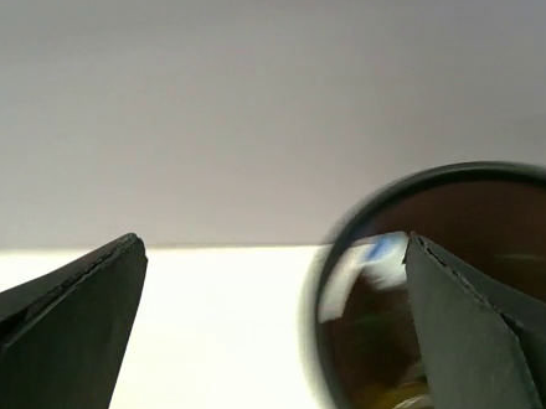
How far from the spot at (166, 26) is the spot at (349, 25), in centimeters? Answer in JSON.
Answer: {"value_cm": 14}
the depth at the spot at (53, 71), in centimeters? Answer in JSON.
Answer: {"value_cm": 43}
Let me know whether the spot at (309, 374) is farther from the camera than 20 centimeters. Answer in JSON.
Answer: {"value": true}
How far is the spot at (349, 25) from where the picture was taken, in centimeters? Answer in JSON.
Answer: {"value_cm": 35}
